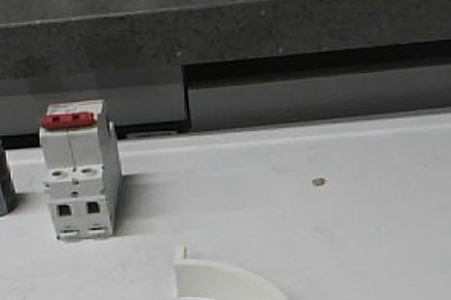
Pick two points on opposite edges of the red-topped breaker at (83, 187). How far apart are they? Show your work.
True size ~ 8.3 cm
Opposite edges: (75, 102), (89, 238)
Apparent size = sqrt((89 - 75)**2 + (238 - 102)**2) = 137 px
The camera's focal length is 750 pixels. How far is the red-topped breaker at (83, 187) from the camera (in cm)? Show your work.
Depth = focal length * true size / apparent size = 750 * 8.3 / 137 = 45.4 cm
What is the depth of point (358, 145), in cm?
51.7
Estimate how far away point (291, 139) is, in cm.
53.7
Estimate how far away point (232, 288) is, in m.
0.384
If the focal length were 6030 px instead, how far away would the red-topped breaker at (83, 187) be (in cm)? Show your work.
Depth = focal length * true size / apparent size = 6030 * 8.3 / 137 = 365.3 cm
